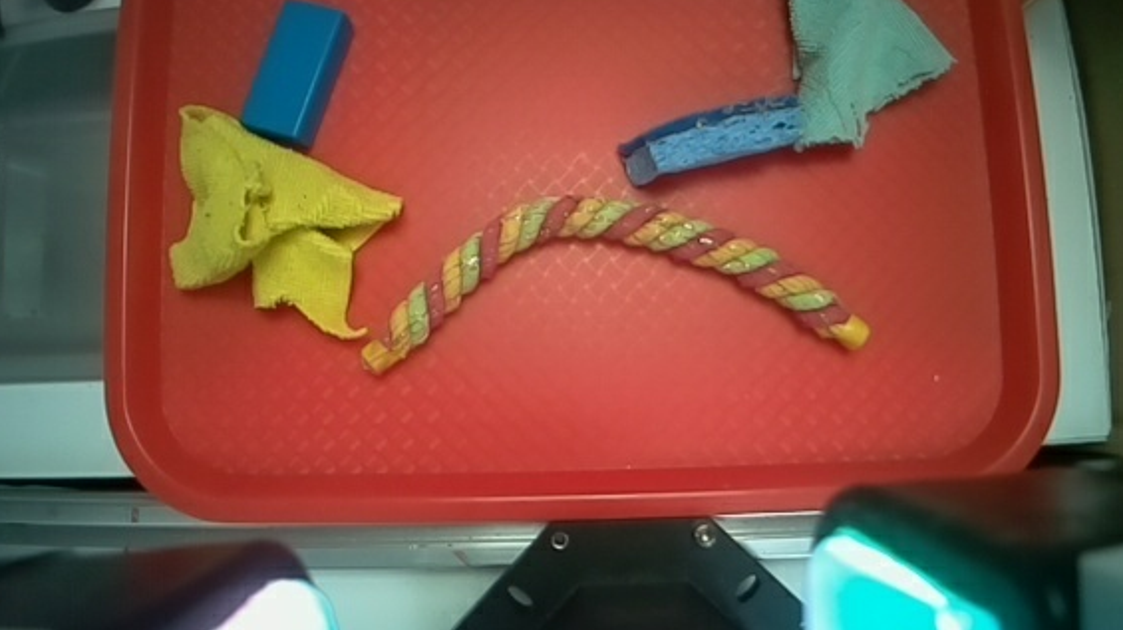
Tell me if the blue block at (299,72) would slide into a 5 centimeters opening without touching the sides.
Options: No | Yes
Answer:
Yes
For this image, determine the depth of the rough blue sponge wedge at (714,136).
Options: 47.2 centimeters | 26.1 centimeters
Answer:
26.1 centimeters
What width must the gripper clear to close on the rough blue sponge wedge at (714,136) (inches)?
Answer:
0.8 inches
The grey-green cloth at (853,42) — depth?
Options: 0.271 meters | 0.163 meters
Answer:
0.271 meters
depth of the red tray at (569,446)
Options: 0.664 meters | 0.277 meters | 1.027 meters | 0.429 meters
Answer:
0.277 meters
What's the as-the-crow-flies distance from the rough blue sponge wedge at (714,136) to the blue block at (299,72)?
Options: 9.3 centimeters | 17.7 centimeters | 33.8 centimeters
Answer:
17.7 centimeters
